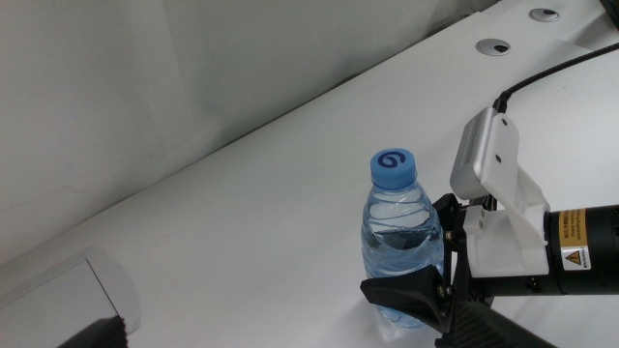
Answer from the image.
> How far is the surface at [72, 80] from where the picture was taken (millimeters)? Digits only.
416
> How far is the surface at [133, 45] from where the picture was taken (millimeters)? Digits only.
441
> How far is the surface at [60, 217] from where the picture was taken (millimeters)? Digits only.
496
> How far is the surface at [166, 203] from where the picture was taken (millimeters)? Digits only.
534
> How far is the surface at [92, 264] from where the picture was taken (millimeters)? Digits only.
479
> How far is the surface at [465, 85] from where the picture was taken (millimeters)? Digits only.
648
